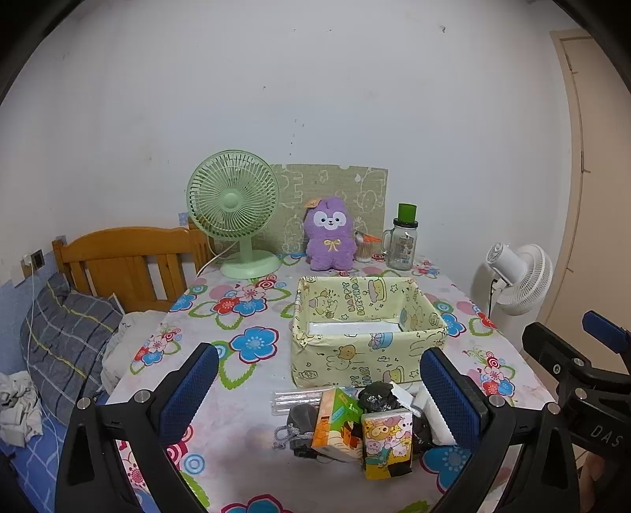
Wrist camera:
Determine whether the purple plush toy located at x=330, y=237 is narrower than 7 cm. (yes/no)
no
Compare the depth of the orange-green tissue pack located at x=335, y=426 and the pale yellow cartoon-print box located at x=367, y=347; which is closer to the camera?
orange-green tissue pack
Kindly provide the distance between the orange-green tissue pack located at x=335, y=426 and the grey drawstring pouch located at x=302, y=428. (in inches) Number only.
1.5
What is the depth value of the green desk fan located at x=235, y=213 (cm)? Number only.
50.2
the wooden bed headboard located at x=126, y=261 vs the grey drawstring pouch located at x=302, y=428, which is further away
wooden bed headboard
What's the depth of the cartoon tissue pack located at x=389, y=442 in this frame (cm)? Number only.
19.0
